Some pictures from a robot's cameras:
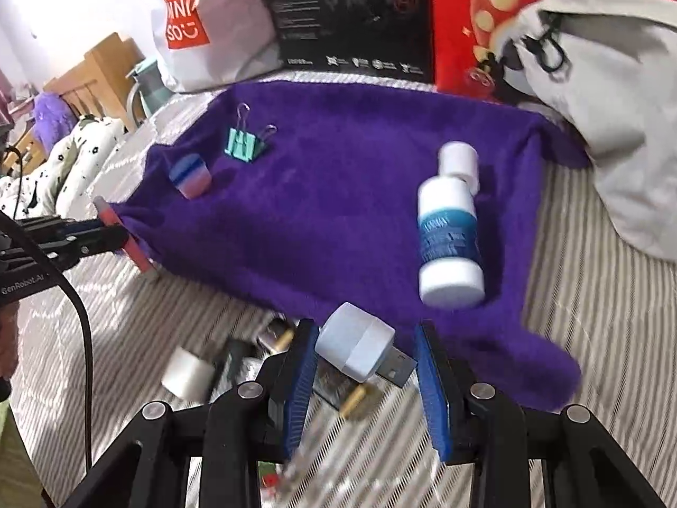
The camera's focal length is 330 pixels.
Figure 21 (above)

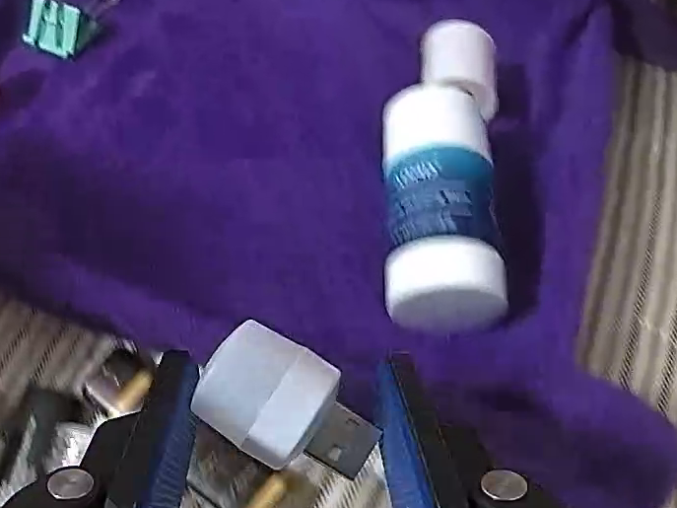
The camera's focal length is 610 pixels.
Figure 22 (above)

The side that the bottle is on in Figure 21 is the right.
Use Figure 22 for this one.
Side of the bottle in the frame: right.
